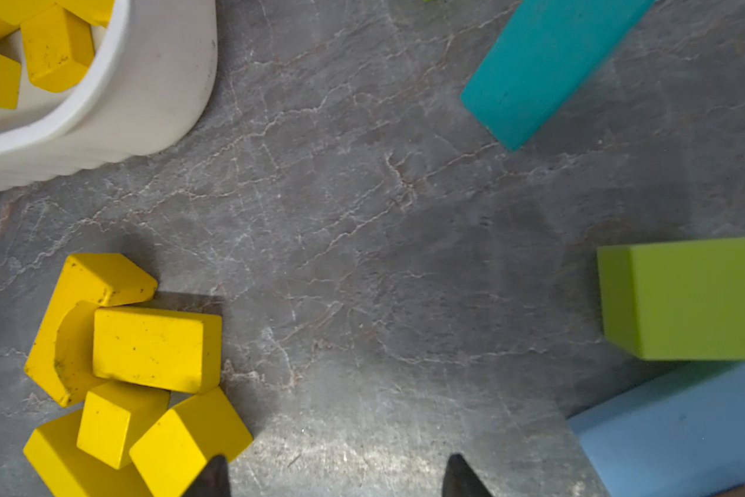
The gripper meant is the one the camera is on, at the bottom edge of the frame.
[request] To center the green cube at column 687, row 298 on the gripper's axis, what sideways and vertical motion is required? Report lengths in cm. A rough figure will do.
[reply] Right: 10 centimetres; up: 3 centimetres.
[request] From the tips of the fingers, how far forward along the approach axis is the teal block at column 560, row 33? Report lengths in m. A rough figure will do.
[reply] 0.07 metres.
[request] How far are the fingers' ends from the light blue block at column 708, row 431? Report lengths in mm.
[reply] 113 millimetres.
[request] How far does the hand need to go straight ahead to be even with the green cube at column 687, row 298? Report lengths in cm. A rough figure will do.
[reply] 3 centimetres.
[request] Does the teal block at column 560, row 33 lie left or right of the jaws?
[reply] Right.
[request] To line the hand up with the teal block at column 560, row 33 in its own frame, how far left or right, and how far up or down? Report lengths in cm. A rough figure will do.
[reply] Right: 7 centimetres; up: 9 centimetres.
